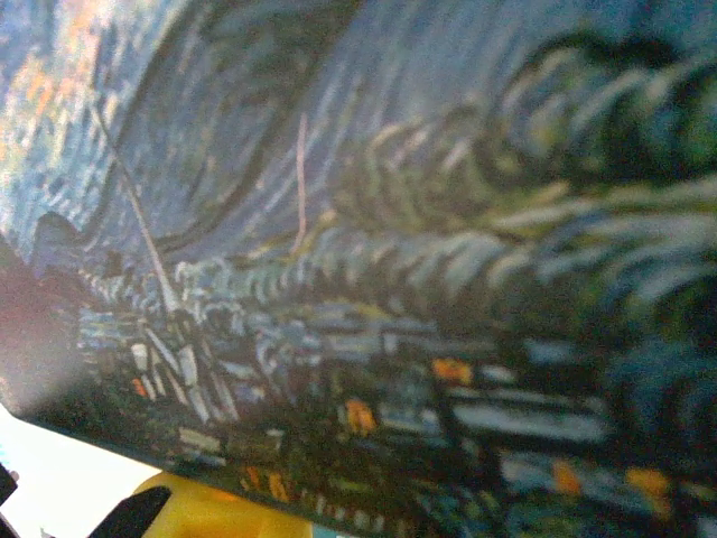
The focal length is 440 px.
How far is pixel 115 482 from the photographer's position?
1.033 feet

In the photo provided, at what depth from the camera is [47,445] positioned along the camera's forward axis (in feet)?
1.288

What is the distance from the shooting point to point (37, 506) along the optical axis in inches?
19.92

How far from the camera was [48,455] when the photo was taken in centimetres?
40.2

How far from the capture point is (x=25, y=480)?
502mm
